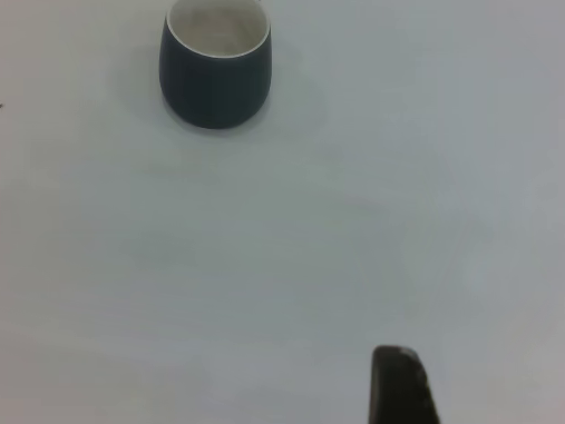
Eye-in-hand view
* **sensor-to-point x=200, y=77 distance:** 0.518 m
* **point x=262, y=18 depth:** 0.549 m
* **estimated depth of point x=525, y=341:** 0.502 m
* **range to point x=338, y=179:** 0.552 m
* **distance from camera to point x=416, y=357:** 0.486 m
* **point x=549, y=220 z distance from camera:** 0.558 m
